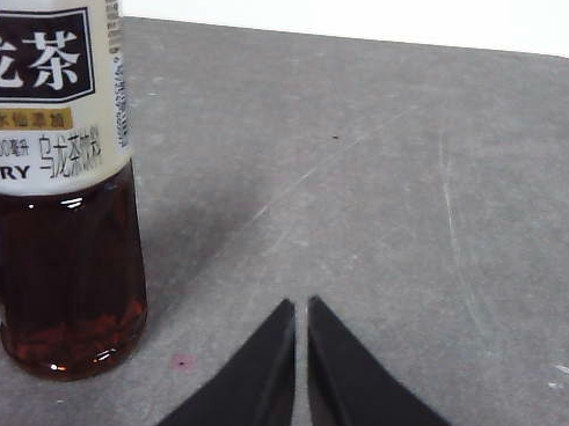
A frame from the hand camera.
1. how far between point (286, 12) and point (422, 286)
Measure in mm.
about 445 mm
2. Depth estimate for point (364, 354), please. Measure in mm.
about 94 mm
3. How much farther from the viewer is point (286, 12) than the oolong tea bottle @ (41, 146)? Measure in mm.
about 461 mm
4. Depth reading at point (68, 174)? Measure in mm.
about 176 mm
